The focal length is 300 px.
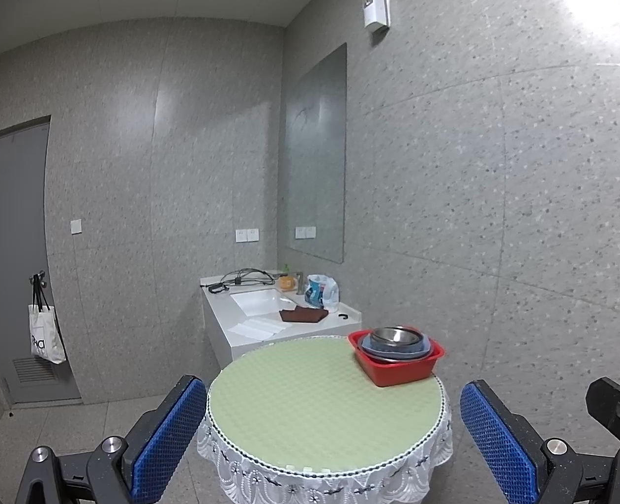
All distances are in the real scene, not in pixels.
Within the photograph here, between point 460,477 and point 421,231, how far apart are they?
3.110 feet

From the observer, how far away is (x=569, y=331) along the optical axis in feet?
1.726

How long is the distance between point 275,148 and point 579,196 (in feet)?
6.659

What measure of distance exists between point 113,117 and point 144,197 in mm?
664

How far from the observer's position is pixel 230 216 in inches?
83.77

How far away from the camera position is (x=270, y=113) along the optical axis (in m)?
2.145

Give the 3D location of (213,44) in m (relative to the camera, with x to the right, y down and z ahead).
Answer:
(-0.766, -1.636, 1.857)

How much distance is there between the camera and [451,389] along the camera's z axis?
884mm

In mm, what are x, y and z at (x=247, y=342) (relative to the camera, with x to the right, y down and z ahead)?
(-255, 356, 1150)

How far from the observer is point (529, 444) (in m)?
0.059

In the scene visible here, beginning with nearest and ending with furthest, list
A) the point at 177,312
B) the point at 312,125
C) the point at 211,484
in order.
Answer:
the point at 211,484
the point at 312,125
the point at 177,312

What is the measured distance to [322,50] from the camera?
154.8cm

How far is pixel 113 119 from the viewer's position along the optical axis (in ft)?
5.423

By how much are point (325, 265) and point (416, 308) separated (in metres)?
0.693

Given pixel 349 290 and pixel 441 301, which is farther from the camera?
pixel 349 290

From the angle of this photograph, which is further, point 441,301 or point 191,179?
point 191,179

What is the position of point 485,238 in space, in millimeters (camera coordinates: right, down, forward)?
(504, -52, 776)

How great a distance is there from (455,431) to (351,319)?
27.36 inches

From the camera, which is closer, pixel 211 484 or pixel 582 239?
pixel 582 239

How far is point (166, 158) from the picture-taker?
6.143ft

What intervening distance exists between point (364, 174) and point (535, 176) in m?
0.779

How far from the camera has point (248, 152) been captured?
2.120 metres

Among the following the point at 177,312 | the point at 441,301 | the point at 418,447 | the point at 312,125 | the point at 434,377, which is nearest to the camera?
the point at 418,447
